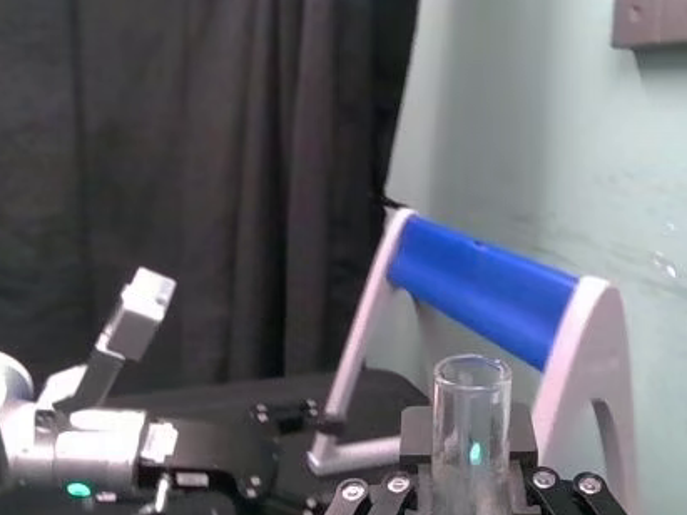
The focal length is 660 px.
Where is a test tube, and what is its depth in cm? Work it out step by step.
Pixel: (473, 385)
Opposite edges: (432, 457), (507, 457)
Apparent span = 507 - 432 = 75 px
Real span ≈ 1.7 cm
Depth = focal length * real span / apparent span = 660 * 1.7 / 75 = 15.0 cm
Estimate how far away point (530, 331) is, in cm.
47.7
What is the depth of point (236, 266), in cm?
116.6
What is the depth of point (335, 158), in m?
1.029
